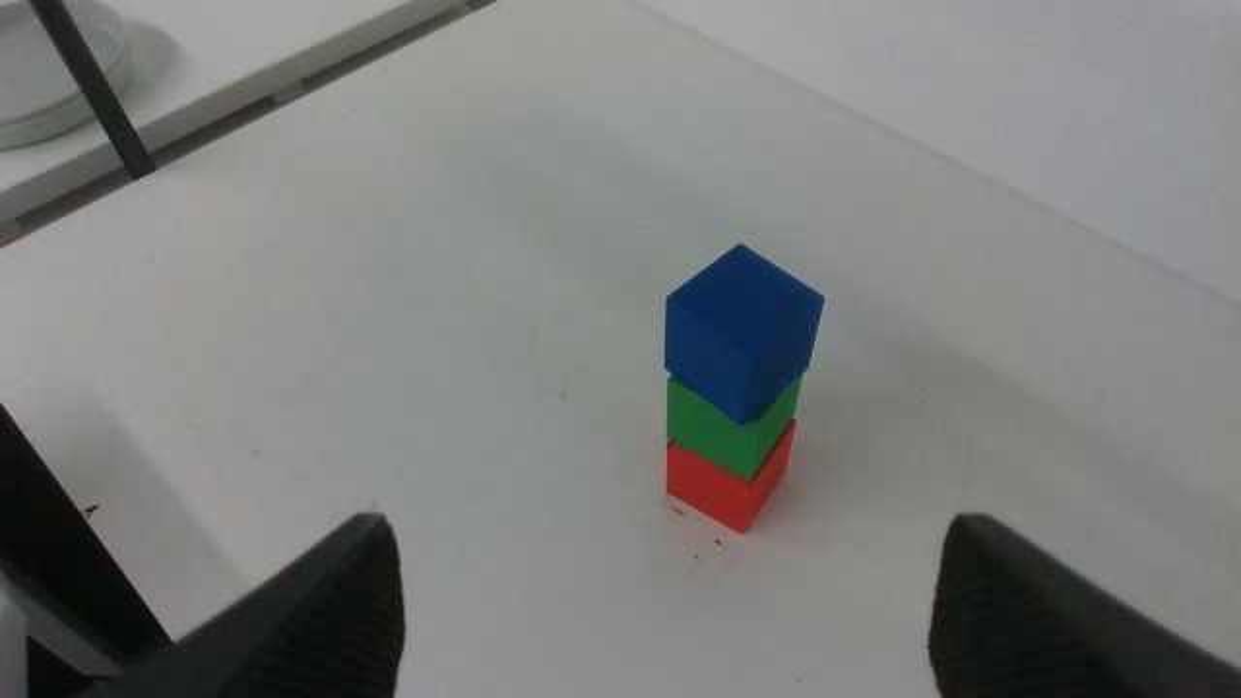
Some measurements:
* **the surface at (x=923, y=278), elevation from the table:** 0.0 centimetres
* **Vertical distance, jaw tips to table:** 31.8 centimetres
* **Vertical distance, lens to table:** 43.0 centimetres
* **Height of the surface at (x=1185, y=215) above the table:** 5.7 centimetres
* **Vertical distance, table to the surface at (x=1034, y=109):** 8.1 centimetres
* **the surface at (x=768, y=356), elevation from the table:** 14.8 centimetres
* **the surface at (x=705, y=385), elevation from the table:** 11.7 centimetres
